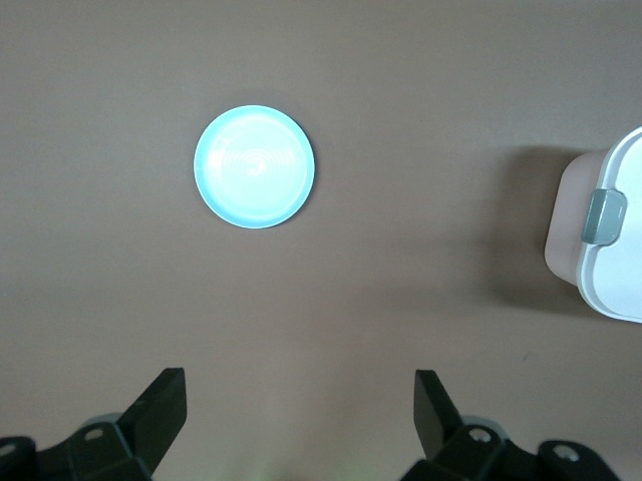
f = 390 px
Check which of the box seen at 612,241 and the light blue plate seen at 255,167 is farther from the camera. Answer in a sentence.
Between the box seen at 612,241 and the light blue plate seen at 255,167, the object deeper in the scene is the light blue plate.
How far away does point 81,178 sit from the point where this was shot? Answer in a sentence.
As far as I can tell, point 81,178 is 62.0 cm from the camera.
What's the depth of point 143,231 in this frame? Answer in a sentence.
The z-distance from the camera to point 143,231 is 62.9 cm.
Can you tell if point 597,314 is more than 30 cm away from the camera? (yes/no)
Yes
